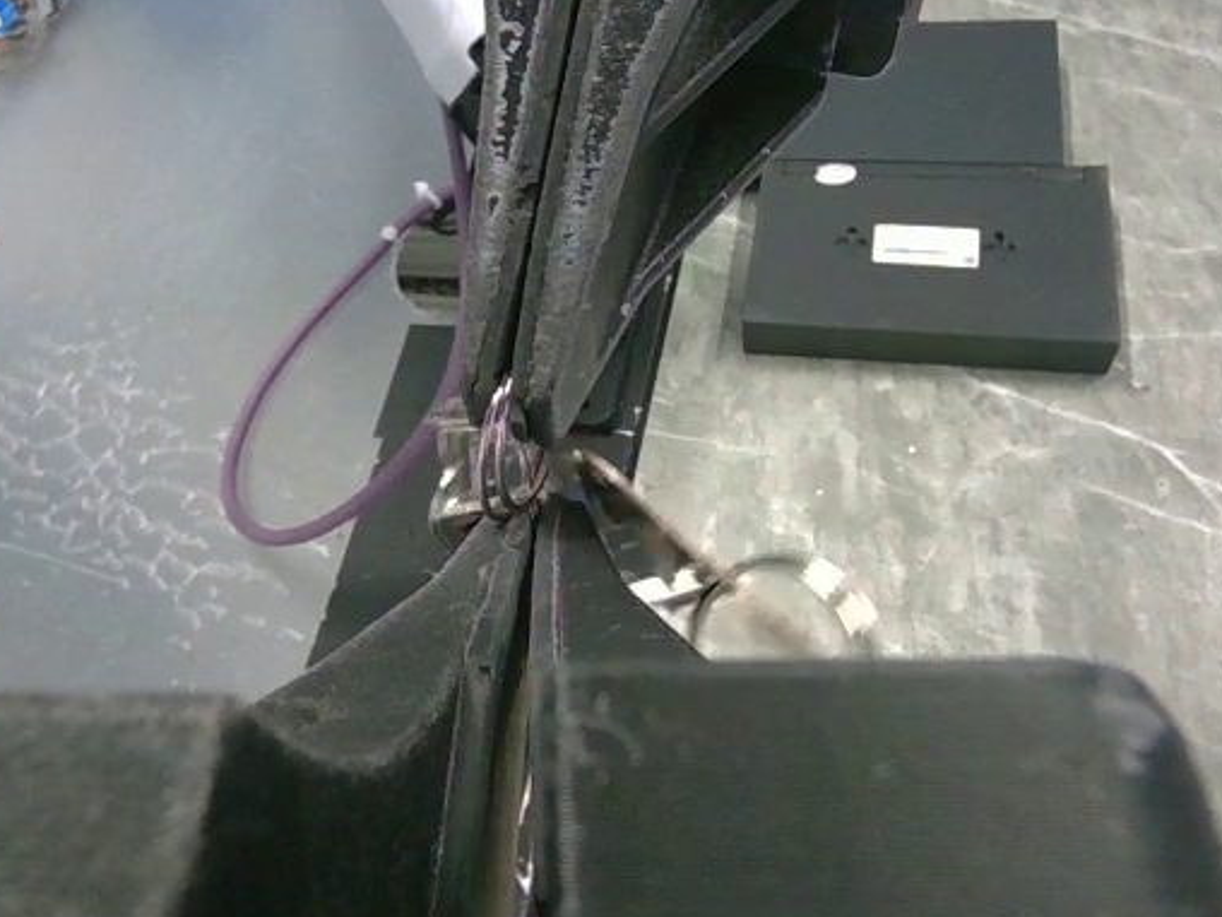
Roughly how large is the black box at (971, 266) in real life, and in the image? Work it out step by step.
Physical size ~ 15.8 cm
Endpoints: (750, 259), (1116, 271)
Apparent size = sqrt((1116 - 750)**2 + (271 - 259)**2) = 366 px
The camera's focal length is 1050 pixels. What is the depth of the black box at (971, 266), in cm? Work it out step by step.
Depth = focal length * physical size / apparent size = 1050 * 15.8 / 366 = 45.3 cm
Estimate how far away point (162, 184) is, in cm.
62.4
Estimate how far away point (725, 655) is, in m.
0.418
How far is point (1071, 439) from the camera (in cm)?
44.0
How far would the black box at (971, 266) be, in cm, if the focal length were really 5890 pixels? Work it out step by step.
Depth = focal length * physical size / apparent size = 5890 * 15.8 / 366 = 254.3 cm
